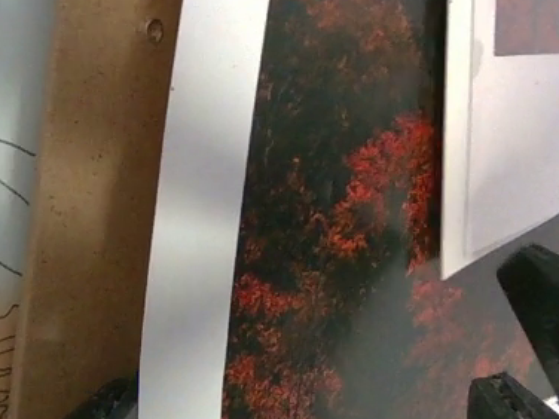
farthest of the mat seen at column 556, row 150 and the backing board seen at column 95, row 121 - The mat
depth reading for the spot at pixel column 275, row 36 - 10 cm
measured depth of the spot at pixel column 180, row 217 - 10 cm
